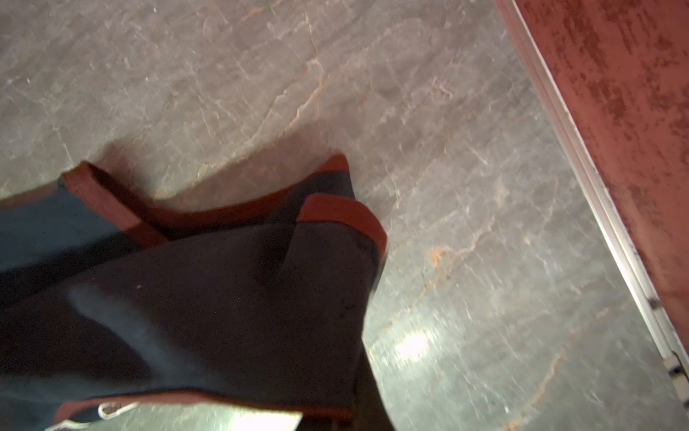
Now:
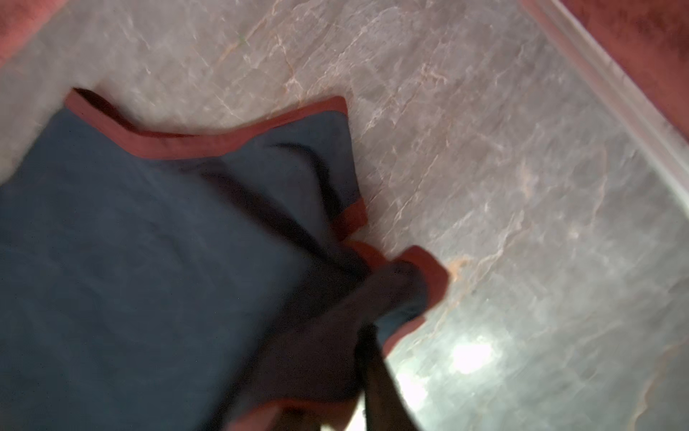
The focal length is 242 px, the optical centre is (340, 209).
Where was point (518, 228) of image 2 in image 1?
[488, 230]
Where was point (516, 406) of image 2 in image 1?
[466, 370]
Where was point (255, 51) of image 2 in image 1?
[280, 22]
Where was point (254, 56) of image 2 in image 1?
[278, 26]
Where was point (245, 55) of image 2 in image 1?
[269, 23]
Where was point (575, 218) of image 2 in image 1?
[530, 228]
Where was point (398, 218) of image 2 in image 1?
[396, 207]
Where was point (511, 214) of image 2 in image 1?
[485, 218]
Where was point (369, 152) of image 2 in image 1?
[378, 145]
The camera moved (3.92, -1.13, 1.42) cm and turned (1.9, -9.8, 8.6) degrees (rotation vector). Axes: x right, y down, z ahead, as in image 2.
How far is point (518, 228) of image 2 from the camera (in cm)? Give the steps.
Same point in image 1: (488, 230)
Lens distortion: small
Corrected for the turn = (488, 230) rotated by (-1.9, 9.8, -8.6) degrees = (555, 213)
Parallax in x = 555 - 518 = 37 px
Pixels from centre = 555 - 340 = 215 px
Depth = (focal length × move right - pixels from centre × move ahead) / parallax = (242 × 3.92 - 215 × 1.42) / 37 = (948.64 - 305.3) / 37 = 643.34 / 37 = 17.4 cm
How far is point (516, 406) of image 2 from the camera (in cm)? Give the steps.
Same point in image 1: (466, 370)
Lens distortion: small, but non-square pixels can throw off triangulation
Depth ≈ 16.8 cm
